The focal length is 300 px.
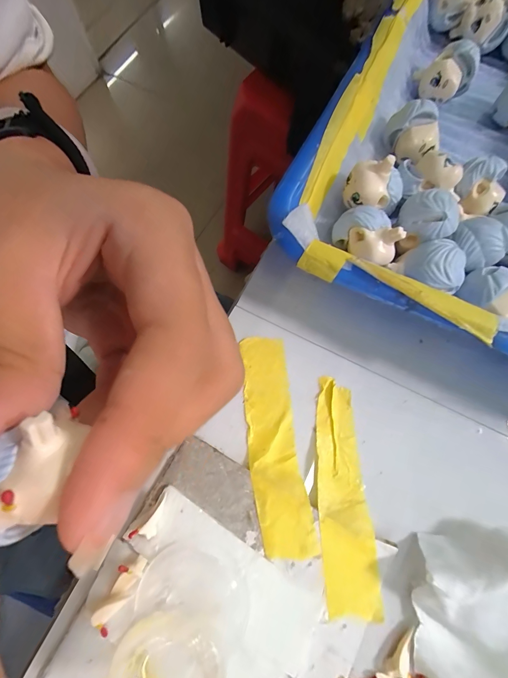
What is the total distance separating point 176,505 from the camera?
11.2 centimetres

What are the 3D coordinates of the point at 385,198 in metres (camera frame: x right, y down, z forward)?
(0.056, -0.060, 0.130)

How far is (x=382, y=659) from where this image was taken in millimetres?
104

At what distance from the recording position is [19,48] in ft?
0.671

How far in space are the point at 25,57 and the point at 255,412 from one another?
0.284 m

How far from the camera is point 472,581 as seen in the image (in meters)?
0.095

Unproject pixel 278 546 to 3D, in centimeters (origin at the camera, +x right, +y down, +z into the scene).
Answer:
(0.9, 7.6, 10.9)

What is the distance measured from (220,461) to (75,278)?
82mm

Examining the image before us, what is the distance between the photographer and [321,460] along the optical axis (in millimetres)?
120

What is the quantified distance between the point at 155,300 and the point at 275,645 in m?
0.119

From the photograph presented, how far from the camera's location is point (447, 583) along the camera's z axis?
9.6 centimetres

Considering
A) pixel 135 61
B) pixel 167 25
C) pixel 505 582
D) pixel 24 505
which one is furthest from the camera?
pixel 135 61

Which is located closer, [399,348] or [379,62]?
[399,348]

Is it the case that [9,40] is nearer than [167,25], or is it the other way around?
[9,40]

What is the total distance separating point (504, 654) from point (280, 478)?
0.092m

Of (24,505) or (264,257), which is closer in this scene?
(24,505)

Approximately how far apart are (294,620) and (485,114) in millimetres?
265

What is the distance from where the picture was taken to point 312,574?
0.107 meters

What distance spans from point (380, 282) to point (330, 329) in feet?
0.103

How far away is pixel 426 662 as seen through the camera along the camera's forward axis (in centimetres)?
10.0

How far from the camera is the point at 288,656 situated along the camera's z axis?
0.325ft

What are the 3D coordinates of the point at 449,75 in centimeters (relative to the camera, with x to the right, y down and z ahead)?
(10.1, -13.5, 15.7)

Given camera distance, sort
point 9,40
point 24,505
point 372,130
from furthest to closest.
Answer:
point 9,40
point 372,130
point 24,505
